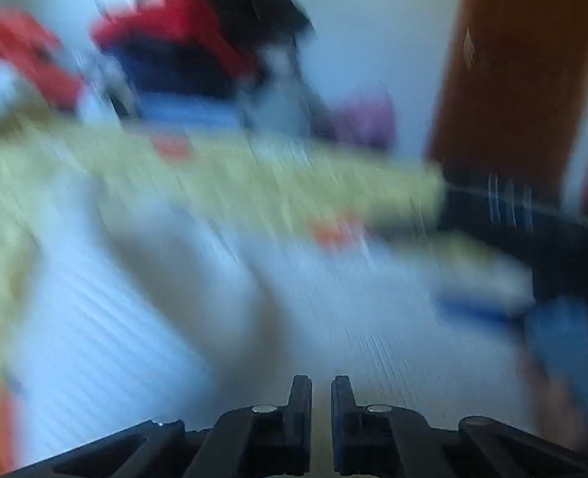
Input: In this photo, does the brown door located at <525, 57> lie less than 1.4 m from the point the shot was taken from? Return a boolean.
Output: false
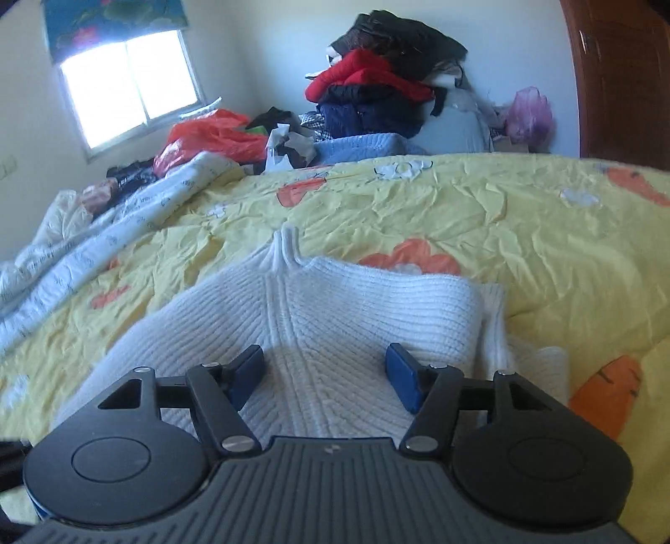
Input: In this photo, does the orange plastic bag located at <210, 134> lie less than 2 m from the point the shot was taken from? Return a boolean.
Output: true
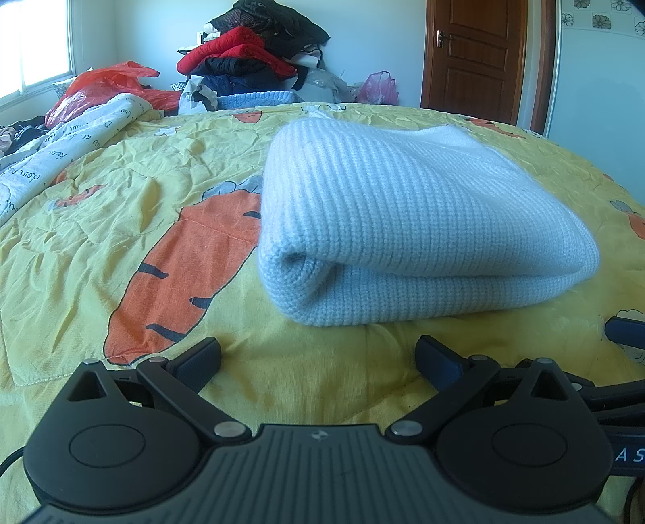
Input: In this photo, does the pale blue knitted sweater located at <410, 217> lie less than 0.3 m from the point the shot was taken from? Return a boolean.
Output: true
